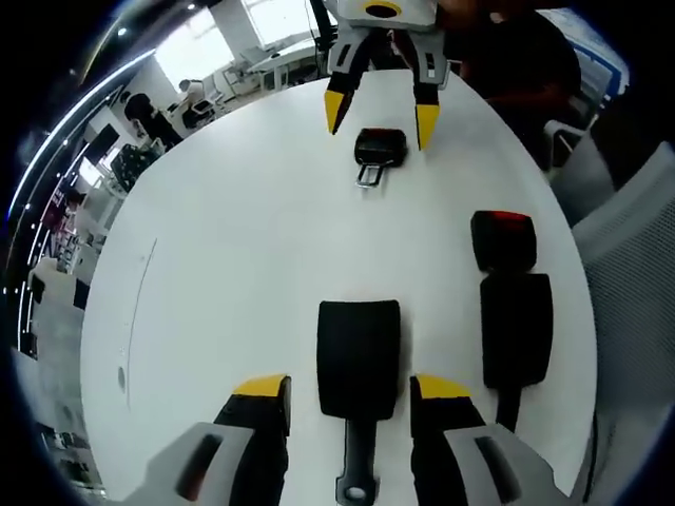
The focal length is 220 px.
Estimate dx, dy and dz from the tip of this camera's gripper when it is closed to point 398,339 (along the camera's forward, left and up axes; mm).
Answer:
(18, -28, 13)

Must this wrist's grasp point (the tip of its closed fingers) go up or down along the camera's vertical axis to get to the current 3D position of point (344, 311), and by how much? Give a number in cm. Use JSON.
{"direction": "up", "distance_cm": 3.1}

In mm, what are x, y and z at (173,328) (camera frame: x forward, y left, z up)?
(200, 208, -72)

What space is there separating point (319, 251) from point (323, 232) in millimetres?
20

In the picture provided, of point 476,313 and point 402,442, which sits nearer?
point 402,442

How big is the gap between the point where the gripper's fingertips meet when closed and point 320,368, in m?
0.027

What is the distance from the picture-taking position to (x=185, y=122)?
2.095m

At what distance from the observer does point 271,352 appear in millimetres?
169

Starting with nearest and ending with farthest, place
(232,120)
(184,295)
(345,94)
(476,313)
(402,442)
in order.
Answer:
(402,442), (476,313), (345,94), (184,295), (232,120)

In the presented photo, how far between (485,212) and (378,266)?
10.1 cm

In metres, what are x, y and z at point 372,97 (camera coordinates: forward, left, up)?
(0.314, -0.045, 0.308)

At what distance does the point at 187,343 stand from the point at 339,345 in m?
0.182

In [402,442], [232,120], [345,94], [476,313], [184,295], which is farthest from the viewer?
[232,120]

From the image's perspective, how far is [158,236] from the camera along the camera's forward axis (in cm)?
28.2

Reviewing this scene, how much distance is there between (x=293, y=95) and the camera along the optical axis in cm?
39.6

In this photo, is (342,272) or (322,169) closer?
(342,272)

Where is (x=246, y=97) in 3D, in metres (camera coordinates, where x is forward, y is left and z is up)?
(2.455, 1.584, 2.670)

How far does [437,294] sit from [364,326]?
0.215 ft

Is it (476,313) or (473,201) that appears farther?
(473,201)

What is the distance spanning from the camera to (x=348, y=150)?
0.820ft

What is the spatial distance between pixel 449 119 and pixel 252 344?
1.232ft

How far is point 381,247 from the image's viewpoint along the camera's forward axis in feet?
0.615

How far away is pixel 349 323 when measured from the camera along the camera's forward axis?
139 millimetres

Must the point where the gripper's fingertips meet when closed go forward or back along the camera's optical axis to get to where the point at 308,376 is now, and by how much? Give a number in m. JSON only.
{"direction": "forward", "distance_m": 0.041}

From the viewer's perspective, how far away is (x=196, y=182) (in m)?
0.314

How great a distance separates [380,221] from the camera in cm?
19.8

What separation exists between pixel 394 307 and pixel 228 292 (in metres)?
0.163
